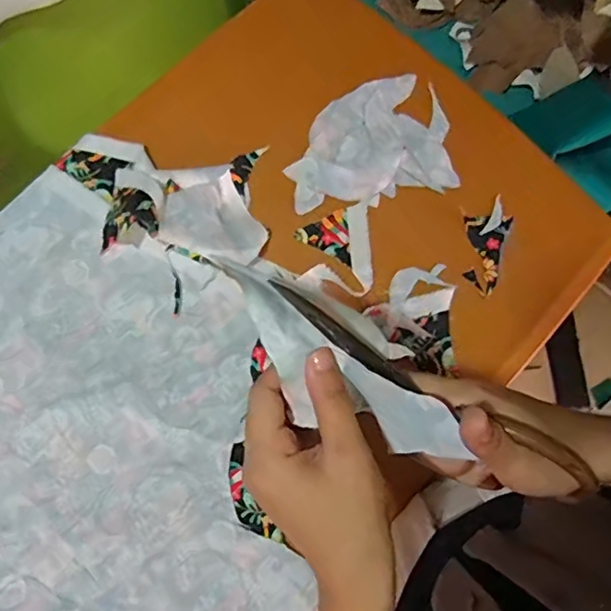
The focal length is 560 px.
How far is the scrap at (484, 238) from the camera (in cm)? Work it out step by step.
Edge pixels: (499, 194), (475, 287)
Real size ≈ 9.7 cm
Size in the image = √((499 − 475)² + (287 − 194)²) = 96 px
Distance = focal length × real size ÷ size in the image = 560 × 9.7 ÷ 96 = 56.6 cm
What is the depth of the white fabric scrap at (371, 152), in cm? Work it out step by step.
Edge pixels: (283, 171), (444, 142)
Real size ≈ 17.1 cm
Size in the image = √((444 − 283)² + (171 − 142)²) = 164 px
Distance = focal length × real size ÷ size in the image = 560 × 17.1 ÷ 164 = 58.4 cm
